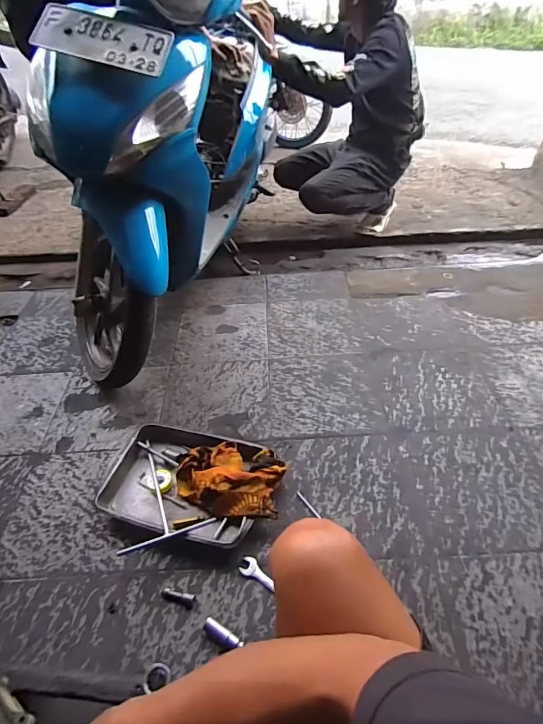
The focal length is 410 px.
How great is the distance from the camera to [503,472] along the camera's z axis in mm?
929

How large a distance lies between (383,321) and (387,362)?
0.580ft

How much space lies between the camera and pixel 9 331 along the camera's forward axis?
137.7 cm

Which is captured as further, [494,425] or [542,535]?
[494,425]

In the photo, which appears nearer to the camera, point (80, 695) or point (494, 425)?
point (80, 695)

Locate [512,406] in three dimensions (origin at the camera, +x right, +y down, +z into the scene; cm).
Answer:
(62.1, 11.4, 106.2)

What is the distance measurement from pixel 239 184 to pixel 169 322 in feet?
1.957

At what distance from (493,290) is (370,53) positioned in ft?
2.821

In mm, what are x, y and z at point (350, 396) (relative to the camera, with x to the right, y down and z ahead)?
(214, 93, 1115)

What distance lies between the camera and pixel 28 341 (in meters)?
1.351

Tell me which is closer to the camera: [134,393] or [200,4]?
[200,4]

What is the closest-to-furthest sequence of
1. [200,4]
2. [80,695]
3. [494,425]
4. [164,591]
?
[80,695] < [164,591] < [200,4] < [494,425]

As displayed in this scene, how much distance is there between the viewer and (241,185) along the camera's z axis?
1.552 metres

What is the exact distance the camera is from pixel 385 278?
1505 mm

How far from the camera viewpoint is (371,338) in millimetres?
1270

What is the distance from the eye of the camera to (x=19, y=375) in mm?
1233

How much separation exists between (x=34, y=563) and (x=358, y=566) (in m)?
0.741

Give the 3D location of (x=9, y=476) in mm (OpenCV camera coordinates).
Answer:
(-633, 275, 993)

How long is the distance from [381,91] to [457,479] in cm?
128.6

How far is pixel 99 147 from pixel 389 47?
98.9 cm

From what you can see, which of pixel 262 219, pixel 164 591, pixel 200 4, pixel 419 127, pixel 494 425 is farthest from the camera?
pixel 262 219

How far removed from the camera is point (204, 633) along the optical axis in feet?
2.410

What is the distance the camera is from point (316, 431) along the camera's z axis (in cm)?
104.2
